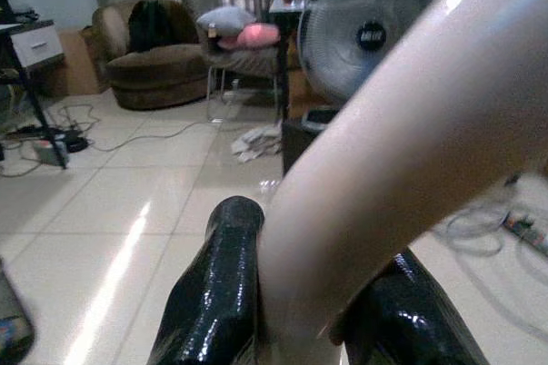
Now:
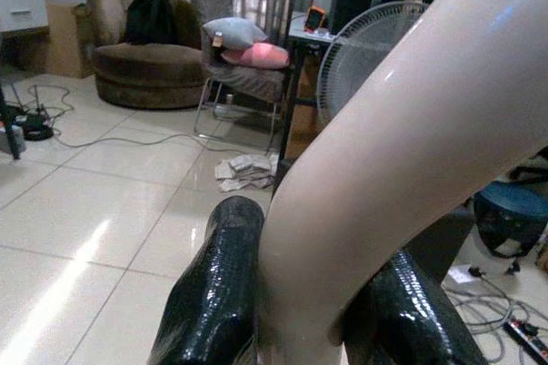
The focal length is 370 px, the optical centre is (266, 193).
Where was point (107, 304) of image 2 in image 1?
[162, 262]
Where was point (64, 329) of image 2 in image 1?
[133, 283]
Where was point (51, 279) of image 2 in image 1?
[114, 251]
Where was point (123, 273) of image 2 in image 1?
[169, 238]
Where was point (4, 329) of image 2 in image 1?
[88, 289]
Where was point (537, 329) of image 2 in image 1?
[534, 220]
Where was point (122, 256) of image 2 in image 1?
[166, 226]
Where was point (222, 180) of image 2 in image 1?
[239, 153]
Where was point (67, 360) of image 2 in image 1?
[140, 303]
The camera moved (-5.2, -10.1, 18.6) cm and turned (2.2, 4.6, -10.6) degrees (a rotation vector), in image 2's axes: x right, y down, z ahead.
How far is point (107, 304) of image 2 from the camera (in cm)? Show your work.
Match in image 1: (162, 262)
Lens distortion: small
Corrected for the turn = (162, 262) rotated by (-2.2, -4.6, 10.6) degrees = (116, 255)
Parallax in y = 255 - 304 = -49 px
Pixels from centre = 255 - 193 = 62 px
Depth = (focal length · move down - pixels from centre · move ahead) / parallax = (370 · (-10.1) - 62 · 18.6) / (-49) = (-3737 - 1153.2) / (-49) = -4890.2 / (-49) = 99.8 cm
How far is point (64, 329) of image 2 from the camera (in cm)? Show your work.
Match in image 1: (133, 283)
Lens distortion: small
Corrected for the turn = (133, 283) rotated by (-2.2, -4.6, 10.6) degrees = (81, 271)
Parallax in y = 271 - 329 = -58 px
Pixels from centre = 271 - 193 = 78 px
Depth = (focal length · move down - pixels from centre · move ahead) / parallax = (370 · (-10.1) - 78 · 18.6) / (-58) = (-3737 - 1450.8) / (-58) = -5187.8 / (-58) = 89.4 cm
